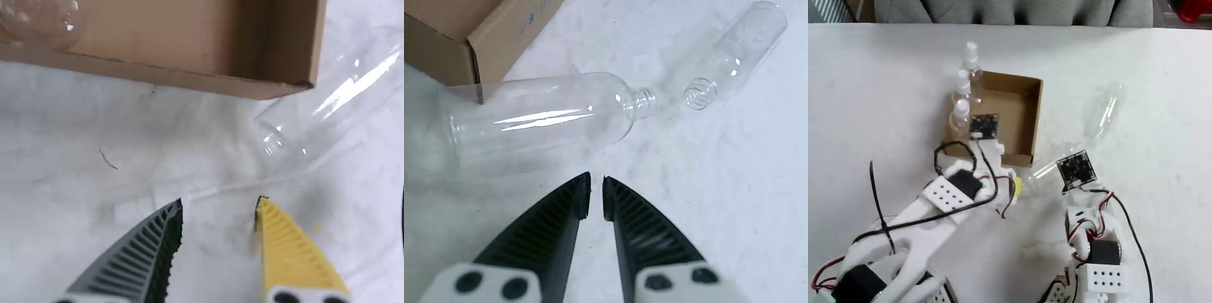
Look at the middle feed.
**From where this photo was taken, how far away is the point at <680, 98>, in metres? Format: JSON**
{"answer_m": 0.223}

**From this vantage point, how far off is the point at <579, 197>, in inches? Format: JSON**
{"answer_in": 4.8}

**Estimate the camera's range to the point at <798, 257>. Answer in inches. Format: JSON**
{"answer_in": 8.3}

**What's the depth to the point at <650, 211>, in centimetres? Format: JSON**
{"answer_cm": 11.1}

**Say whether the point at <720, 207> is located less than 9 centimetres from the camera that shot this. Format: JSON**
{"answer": false}

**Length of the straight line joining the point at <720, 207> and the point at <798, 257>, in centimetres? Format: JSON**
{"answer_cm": 7.3}

